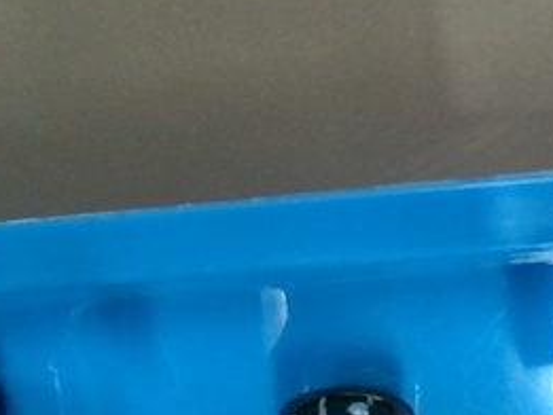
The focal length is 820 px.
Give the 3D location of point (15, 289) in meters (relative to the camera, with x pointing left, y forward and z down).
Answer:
(0.051, 0.175, 0.016)

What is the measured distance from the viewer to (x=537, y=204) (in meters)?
0.148

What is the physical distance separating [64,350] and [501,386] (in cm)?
10.5

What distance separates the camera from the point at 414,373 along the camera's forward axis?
0.631ft

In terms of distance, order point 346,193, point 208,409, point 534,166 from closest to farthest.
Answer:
point 346,193
point 534,166
point 208,409

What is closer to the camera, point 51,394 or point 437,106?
point 437,106

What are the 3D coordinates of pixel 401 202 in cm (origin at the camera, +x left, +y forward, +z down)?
(-2.4, 15.3, -0.1)

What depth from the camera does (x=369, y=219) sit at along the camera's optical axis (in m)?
0.155

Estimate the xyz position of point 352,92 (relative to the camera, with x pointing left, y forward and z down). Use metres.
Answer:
(-0.017, 0.184, -0.026)

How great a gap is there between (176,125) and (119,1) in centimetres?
3.0

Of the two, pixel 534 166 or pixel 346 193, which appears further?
pixel 534 166

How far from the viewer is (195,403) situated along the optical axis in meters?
0.205

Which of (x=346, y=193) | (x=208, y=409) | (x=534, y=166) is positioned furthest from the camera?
(x=208, y=409)

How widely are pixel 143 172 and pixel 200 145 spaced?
1.5 cm

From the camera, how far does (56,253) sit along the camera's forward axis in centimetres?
17.1

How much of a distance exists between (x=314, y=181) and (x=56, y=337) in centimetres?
7.4

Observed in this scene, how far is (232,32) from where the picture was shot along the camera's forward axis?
7.36 inches

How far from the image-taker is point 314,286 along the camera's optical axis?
0.632 ft

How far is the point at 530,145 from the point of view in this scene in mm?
178

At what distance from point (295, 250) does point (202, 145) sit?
45 millimetres

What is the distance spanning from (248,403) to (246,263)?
54 mm

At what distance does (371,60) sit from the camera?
7.16 inches
